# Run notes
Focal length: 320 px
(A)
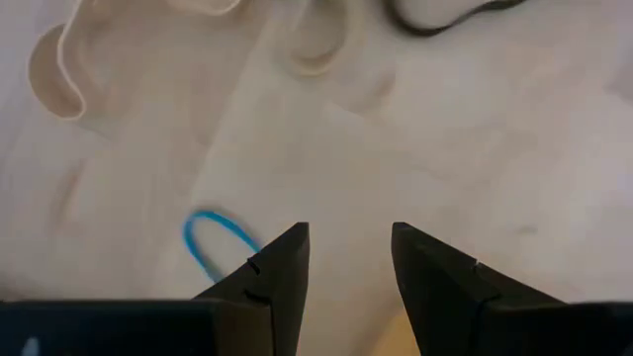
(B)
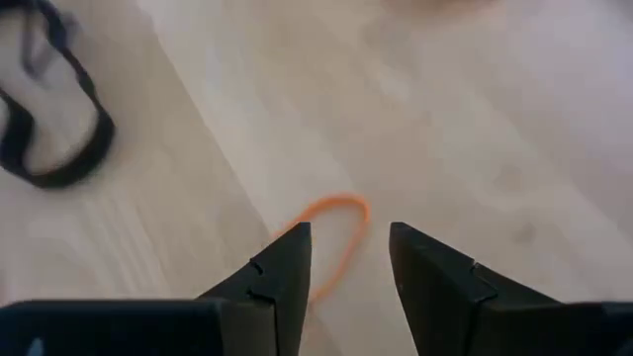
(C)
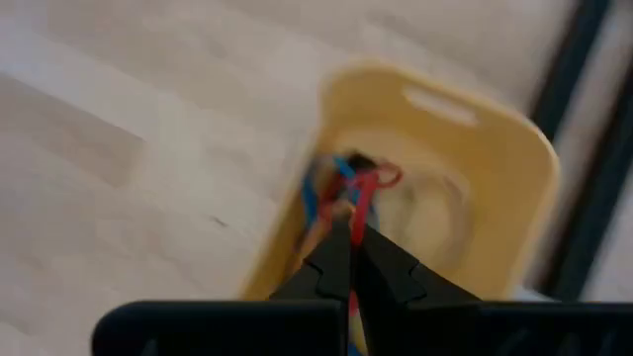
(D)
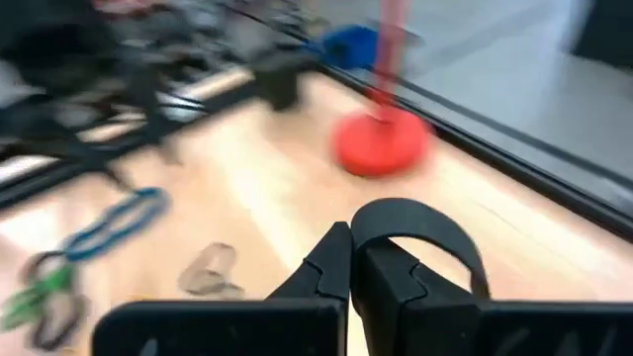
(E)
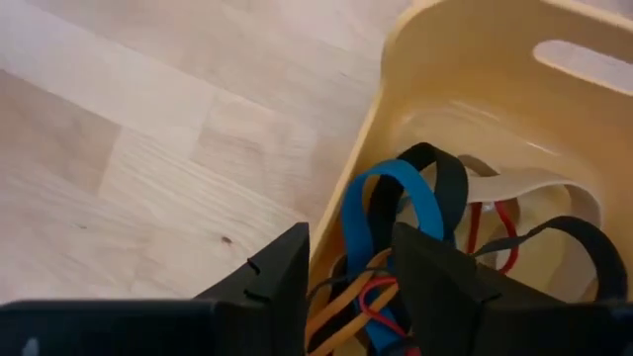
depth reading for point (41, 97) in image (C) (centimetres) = 29
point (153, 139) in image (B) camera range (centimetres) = 16
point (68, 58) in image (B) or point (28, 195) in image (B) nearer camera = point (28, 195) in image (B)
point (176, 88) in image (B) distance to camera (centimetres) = 18
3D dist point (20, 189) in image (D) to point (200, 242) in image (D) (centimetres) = 40
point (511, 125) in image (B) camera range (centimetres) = 17
